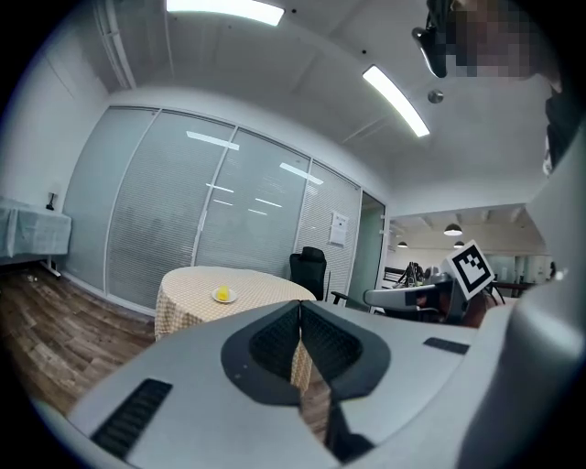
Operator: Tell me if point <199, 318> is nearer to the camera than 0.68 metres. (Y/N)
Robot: Y.
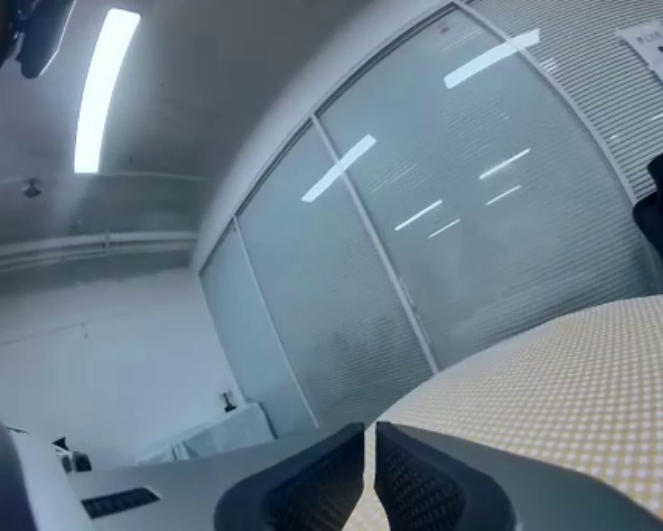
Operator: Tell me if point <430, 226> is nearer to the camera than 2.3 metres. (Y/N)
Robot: Y.
